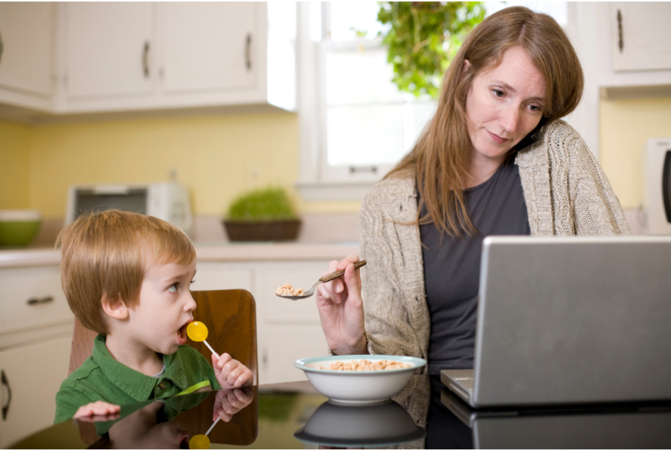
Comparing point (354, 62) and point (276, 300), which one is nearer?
point (276, 300)

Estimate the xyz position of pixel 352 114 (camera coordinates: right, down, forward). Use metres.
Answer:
(0.08, -0.54, 2.87)

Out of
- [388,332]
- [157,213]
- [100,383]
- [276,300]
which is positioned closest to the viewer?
[100,383]

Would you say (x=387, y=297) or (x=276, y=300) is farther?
(x=276, y=300)

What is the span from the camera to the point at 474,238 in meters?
1.30

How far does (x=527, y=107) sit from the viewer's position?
1.23m

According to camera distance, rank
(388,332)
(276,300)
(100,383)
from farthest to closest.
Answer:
(276,300) → (388,332) → (100,383)

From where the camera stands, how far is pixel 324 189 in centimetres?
285

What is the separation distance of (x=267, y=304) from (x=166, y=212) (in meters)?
0.76

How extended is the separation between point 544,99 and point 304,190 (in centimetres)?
177

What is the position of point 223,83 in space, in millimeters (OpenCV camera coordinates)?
(-503, -632, 2641)

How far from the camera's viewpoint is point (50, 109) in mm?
2818

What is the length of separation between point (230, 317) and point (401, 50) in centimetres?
150

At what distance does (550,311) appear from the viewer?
1.96ft

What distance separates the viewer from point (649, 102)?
254 centimetres

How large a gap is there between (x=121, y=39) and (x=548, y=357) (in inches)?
105

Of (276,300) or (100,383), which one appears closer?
(100,383)

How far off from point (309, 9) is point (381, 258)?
1910 millimetres

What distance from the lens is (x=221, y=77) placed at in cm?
264

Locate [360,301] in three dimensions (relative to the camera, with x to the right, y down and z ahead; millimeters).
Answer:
(43, 129, 997)

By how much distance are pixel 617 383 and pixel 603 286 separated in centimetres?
13

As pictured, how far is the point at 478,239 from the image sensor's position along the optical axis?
1.29 meters

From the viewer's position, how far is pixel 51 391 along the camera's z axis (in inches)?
89.3
